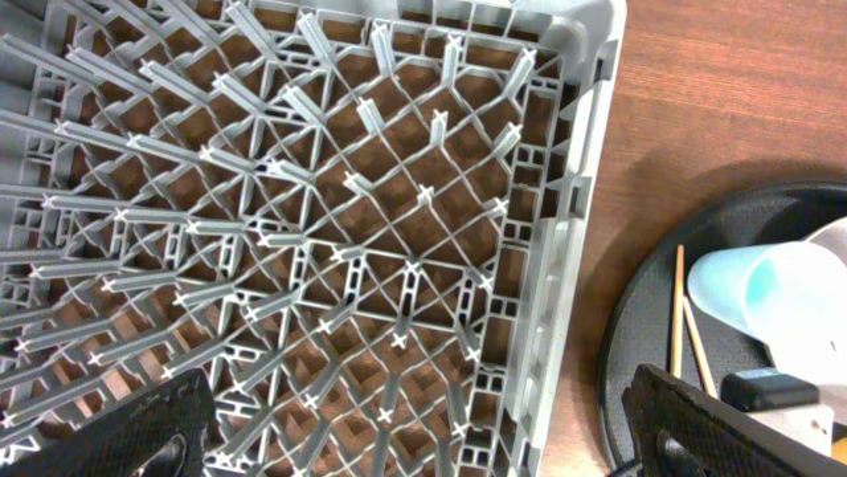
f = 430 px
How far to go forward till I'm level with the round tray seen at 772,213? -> It's 277 millimeters.
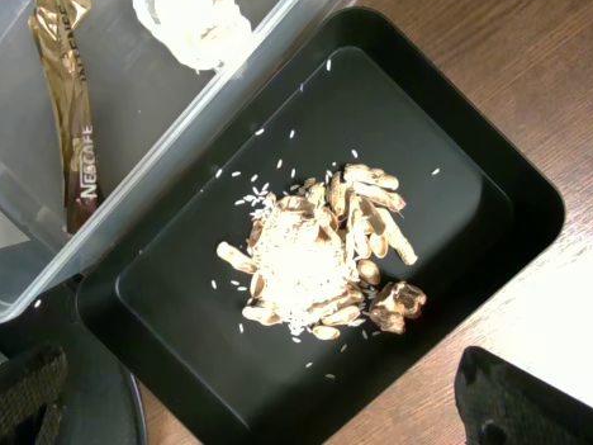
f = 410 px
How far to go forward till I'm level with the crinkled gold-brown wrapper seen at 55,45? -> It's 224 millimeters.
